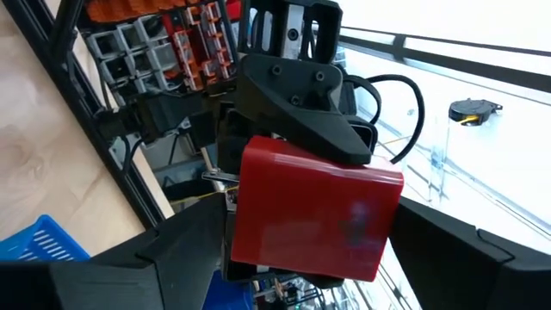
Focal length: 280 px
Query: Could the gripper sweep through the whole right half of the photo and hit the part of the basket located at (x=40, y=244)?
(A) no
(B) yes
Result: A
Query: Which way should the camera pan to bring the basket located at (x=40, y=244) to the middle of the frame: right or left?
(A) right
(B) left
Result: B
